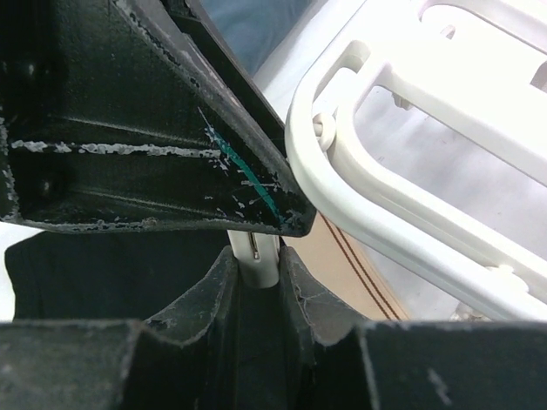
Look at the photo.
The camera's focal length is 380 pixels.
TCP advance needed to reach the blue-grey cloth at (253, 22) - 7 inches
